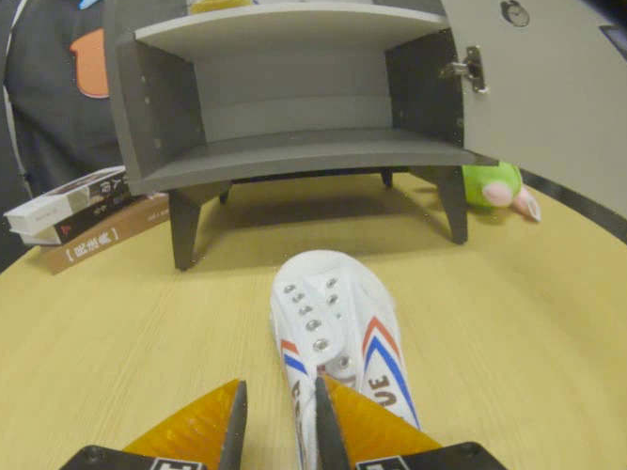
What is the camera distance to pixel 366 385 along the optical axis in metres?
0.139

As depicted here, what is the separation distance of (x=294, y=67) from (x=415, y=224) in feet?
1.107

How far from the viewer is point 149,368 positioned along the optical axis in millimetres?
179

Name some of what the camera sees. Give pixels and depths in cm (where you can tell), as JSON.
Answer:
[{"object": "white shoe", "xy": [337, 315], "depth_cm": 17.1}, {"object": "green plush toy", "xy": [495, 187]}, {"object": "shoe cabinet", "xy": [283, 89], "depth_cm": 44.0}, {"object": "light wooden tabletop", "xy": [86, 344], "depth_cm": 19.7}]

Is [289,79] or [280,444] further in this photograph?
[289,79]

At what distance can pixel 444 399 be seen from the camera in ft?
0.479

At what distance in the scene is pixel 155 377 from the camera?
0.565ft

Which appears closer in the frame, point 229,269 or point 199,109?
point 229,269

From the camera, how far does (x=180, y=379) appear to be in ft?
0.567

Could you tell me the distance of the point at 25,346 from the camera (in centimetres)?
17.9

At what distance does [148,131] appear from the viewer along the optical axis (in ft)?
0.834

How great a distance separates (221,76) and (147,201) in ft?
0.892

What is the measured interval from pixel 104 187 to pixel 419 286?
47.8 centimetres

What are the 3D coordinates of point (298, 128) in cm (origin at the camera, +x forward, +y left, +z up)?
(47.6, 2.0, 20.4)

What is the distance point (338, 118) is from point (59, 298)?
514 millimetres

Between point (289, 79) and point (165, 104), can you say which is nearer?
point (165, 104)

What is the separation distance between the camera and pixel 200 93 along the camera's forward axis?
1.394 ft

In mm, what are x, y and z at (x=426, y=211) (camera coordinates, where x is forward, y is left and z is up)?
(434, -170, 44)
